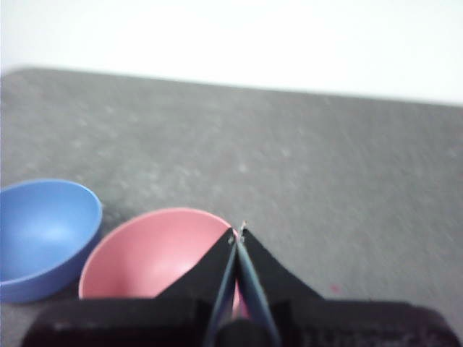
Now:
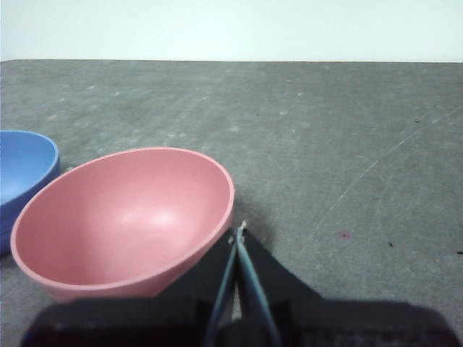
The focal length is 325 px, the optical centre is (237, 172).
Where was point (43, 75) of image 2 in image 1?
[60, 90]
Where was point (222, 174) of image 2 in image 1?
hidden
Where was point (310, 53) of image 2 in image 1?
[313, 84]
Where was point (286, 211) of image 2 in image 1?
[288, 261]
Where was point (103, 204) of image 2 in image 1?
[139, 256]
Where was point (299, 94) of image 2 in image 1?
[300, 132]
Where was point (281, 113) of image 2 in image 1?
[284, 154]
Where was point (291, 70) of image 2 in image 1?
[295, 102]
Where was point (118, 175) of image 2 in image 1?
[152, 232]
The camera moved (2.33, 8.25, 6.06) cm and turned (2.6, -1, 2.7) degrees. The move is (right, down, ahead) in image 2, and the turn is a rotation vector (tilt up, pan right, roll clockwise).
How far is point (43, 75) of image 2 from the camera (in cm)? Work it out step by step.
Same point in image 1: (60, 90)
Lens distortion: small
With the camera's turn undone = (60, 90) rotated by (-2.6, 1, -2.7) degrees = (66, 114)
Disparity in y = 114 - 75 = 39 px
Pixels from centre = 114 - 172 = -58 px
Depth = (focal length × move down - pixels from centre × move ahead) / disparity = (325 × 8.25 - (-58) × 6.06) / 39 = (2681.25 - (-351.48)) / 39 = 3032.73 / 39 = 77.8 cm
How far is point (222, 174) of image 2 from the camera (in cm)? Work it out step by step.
Same point in image 1: hidden, so can't triangulate
Depth ≈ 25.5 cm
